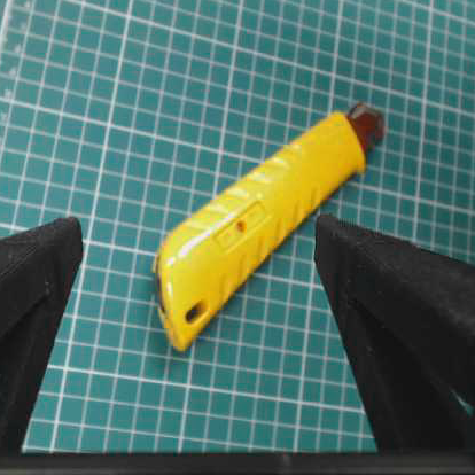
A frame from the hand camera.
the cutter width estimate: 31 mm
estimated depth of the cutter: 296 mm
